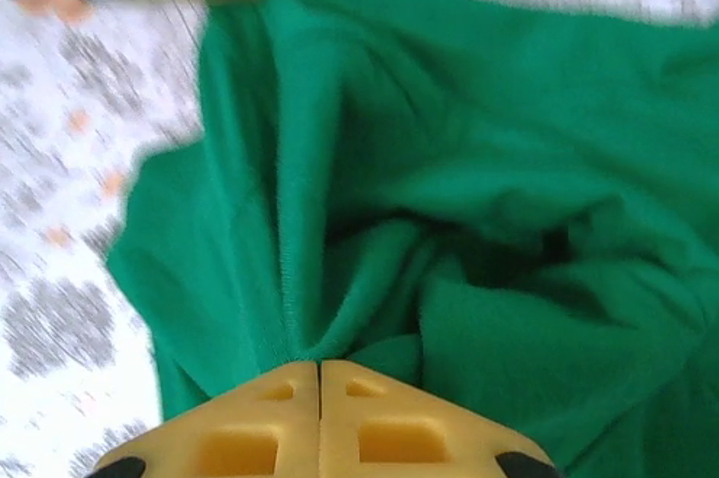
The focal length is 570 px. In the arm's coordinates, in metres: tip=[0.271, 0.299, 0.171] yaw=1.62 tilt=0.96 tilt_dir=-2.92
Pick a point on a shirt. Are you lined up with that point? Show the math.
Shirt: at (452, 189)
Where the gripper would land if lowered straight down: (410, 444)
Gap right in the image ≈ 0.030 m
Gap up in the image ≈ 0.076 m
Image right, in the arm's axes = (cos(yaw), sin(yaw)) = (cos(1.62), sin(1.62)) = (-0.049, 0.999)
Image up, in the arm's axes = (-sin(yaw), cos(yaw)) = (-0.999, -0.049)
Move = gap right * image right + gap up * image up = 0.030 * (-0.049, 0.999) + 0.076 * (-0.999, -0.049) = (-0.077, 0.026) m
New position = tip + move = (0.271, 0.299) + (-0.077, 0.026) = (0.194, 0.325) m
Distance to move = sqrt((-0.077)^2 + 0.026^2) = 0.081 m
Lined up (within 0.02 m)? 0.081 >= 0.02, so no
